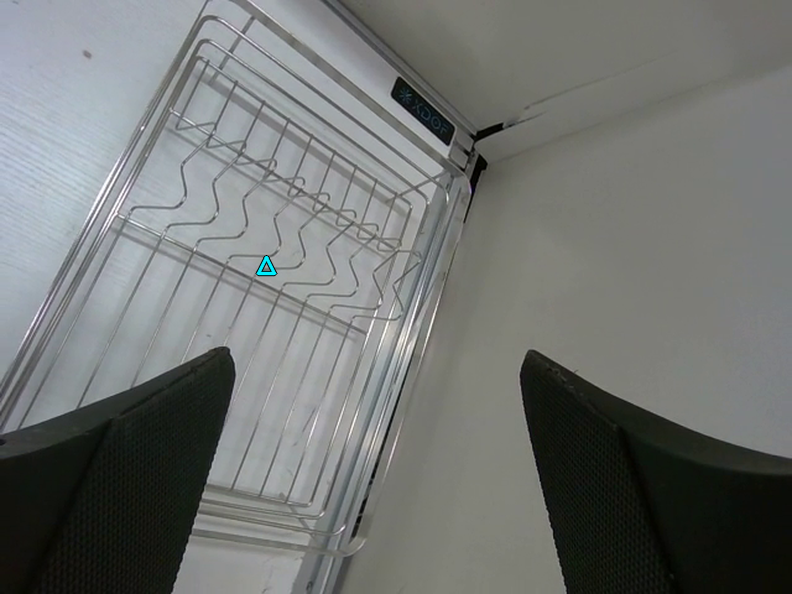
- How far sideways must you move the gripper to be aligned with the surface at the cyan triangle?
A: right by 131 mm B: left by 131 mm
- B
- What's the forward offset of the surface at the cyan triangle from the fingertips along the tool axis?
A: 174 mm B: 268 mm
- B
